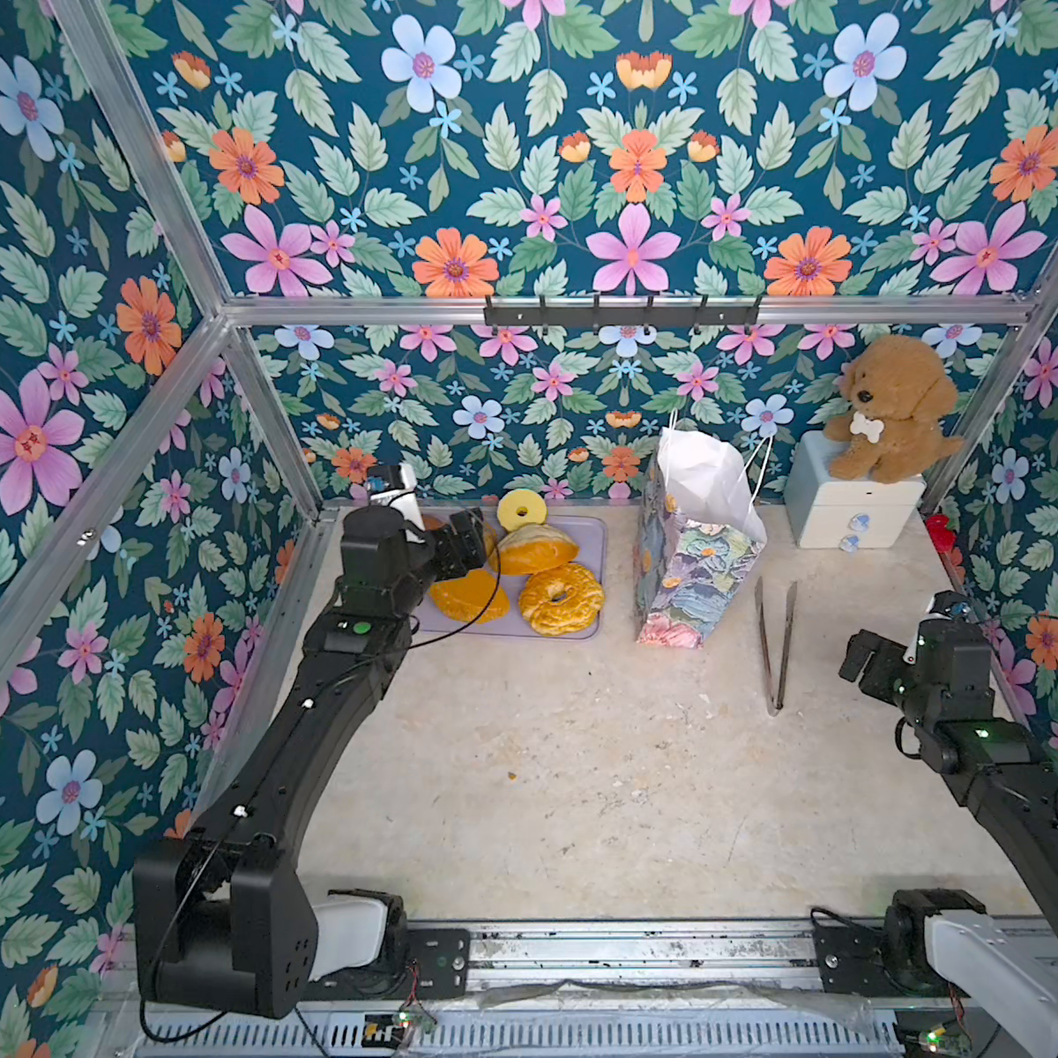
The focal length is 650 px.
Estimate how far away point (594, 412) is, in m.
1.115
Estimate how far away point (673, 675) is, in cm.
100.3
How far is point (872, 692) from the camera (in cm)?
75.5
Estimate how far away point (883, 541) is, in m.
1.146
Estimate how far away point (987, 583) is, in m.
1.100
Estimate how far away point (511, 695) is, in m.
0.984
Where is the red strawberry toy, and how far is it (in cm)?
(938, 531), 119.9 cm
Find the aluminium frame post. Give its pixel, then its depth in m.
(987, 439), 1.091 m
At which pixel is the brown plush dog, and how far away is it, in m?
(899, 412), 0.931 m
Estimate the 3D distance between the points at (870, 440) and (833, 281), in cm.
23.9
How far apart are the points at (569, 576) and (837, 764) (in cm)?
49.1
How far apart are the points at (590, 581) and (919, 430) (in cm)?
55.4
